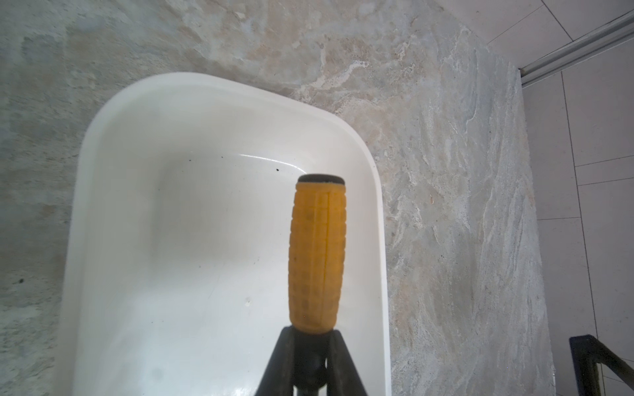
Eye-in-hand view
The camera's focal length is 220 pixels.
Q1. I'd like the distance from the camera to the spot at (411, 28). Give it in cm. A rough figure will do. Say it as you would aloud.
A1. thirty-one centimetres

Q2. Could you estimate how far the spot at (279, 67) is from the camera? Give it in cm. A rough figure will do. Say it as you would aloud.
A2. twenty-one centimetres

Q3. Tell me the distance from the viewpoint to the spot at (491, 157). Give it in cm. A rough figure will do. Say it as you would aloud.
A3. thirty-seven centimetres

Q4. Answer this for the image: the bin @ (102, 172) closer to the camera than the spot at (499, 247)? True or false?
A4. true

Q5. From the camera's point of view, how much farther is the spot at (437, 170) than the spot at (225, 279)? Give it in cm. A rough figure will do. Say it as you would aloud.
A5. fourteen centimetres

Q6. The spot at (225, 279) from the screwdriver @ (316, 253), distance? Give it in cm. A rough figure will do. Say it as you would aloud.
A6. twelve centimetres

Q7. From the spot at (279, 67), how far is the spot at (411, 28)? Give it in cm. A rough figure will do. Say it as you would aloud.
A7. twenty-two centimetres

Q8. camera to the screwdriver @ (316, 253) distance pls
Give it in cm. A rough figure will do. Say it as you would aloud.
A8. seven centimetres

